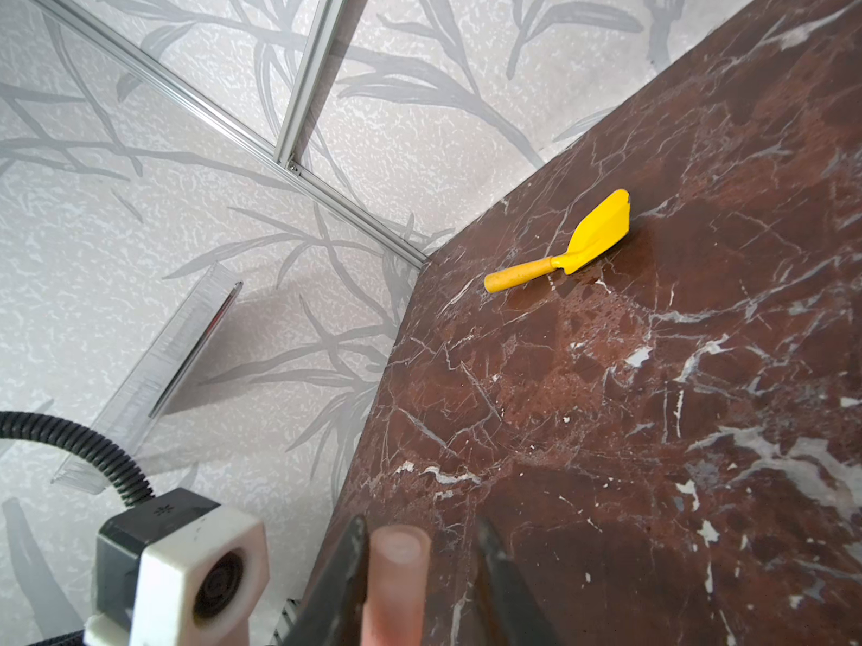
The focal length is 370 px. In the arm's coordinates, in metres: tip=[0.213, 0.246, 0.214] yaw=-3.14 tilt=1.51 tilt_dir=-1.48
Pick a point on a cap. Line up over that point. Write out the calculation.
Cap: at (395, 581)
Spot straight below the gripper: (411, 533)
Error right in the picture ≈ -0.004 m
Error up in the picture ≈ -0.010 m
Picture right, in the arm's axes = (cos(yaw), sin(yaw)) = (cos(-3.14), sin(-3.14)) = (-1.000, -0.002)
Picture up, in the arm's axes = (-sin(yaw), cos(yaw)) = (0.002, -1.000)
Move = error right × picture right + error up × picture up = -0.004 × (-1.000, -0.002) + (-0.010) × (0.002, -1.000) = (0.004, 0.010) m
Target = tip + move = (0.213, 0.246) + (0.004, 0.010) = (0.217, 0.256) m
Distance to move = √(0.004² + 0.010²) = 0.011 m
Lined up before the move (within 0.02 m)? 0.011 < 0.02, so yes
